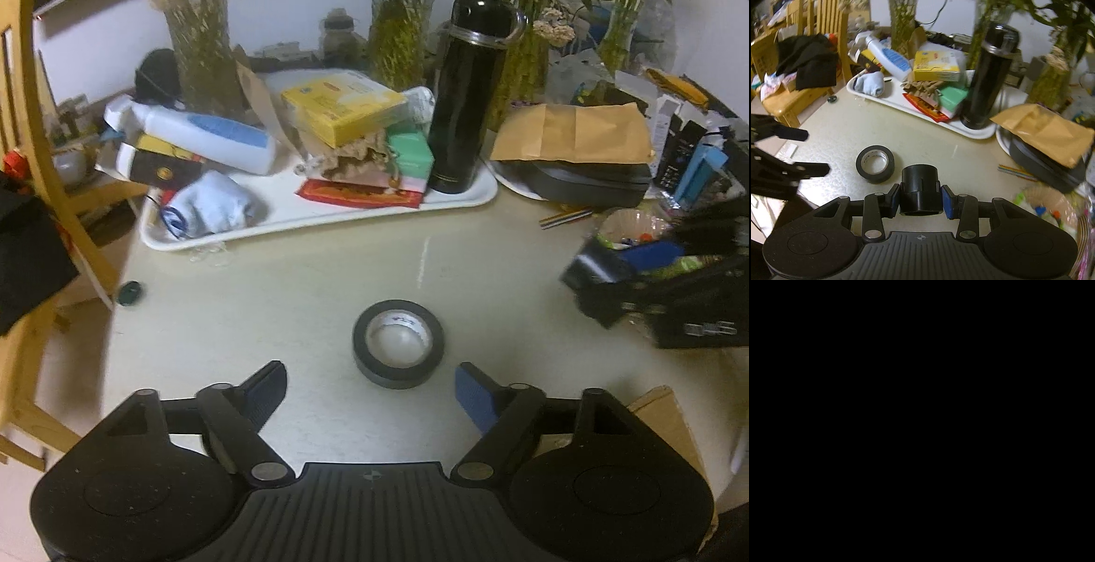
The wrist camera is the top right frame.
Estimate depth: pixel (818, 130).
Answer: 33.8 centimeters
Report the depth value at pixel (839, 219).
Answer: 6.3 centimeters
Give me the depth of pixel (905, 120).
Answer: 36.5 centimeters
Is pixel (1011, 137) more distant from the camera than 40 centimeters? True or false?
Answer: false
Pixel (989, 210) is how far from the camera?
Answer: 8.2 centimeters
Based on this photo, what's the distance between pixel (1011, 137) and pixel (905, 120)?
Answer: 23.3 centimeters
